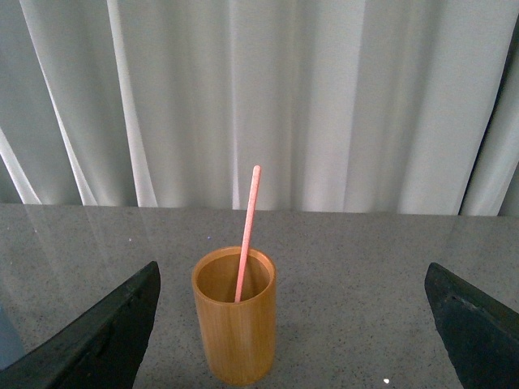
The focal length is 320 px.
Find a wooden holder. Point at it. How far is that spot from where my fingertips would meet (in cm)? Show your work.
Where the fingertips would meet: pixel (284, 271), depth: about 10.0 cm
Wooden holder: pixel (238, 330), depth: about 29.7 cm
Ahead = object depth - fingertip depth = 29.7 - 10.0 = 19.7 cm
Right of the fingertips: about -2.7 cm
Down from the fingertips: about 9.9 cm
Straight-line distance = sqrt(ahead^2 + right^2 + down^2) = sqrt(19.7^2 + (-2.7)^2 + 9.9^2) = 22.2 cm
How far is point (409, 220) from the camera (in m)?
0.629
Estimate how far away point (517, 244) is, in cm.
55.9
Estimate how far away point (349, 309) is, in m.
0.439
